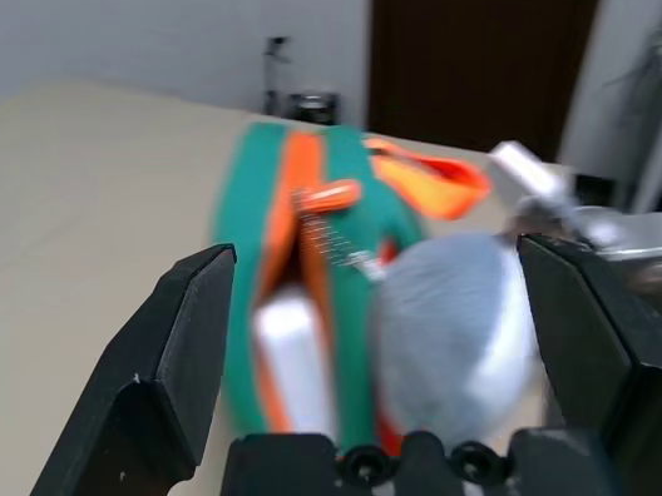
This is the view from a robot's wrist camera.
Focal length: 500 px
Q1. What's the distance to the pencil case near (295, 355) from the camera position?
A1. 8.8 in.

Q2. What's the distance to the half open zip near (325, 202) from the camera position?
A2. 8.6 in.

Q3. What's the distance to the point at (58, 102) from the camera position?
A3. 36.2 in.

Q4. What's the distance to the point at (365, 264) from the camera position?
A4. 8.5 in.

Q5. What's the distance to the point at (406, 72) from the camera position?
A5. 90.1 in.

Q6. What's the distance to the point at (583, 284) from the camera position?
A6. 3.6 in.

